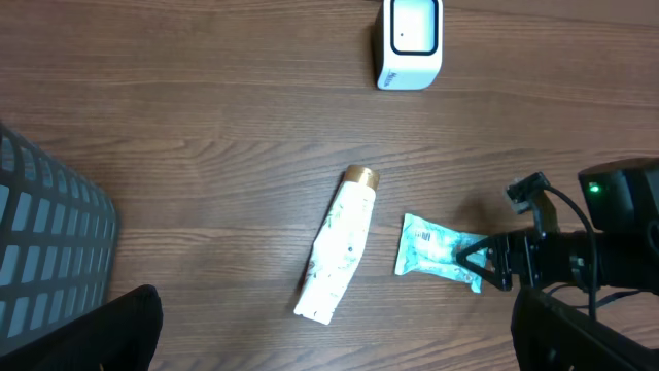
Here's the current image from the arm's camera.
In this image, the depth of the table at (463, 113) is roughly 54 cm.
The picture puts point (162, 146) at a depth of 46 cm.
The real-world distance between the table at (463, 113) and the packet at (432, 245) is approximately 22 cm.
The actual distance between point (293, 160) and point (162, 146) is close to 18 cm.
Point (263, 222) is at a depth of 46 cm.
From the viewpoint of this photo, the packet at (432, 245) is 48 cm away.
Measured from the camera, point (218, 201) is 46 cm away.
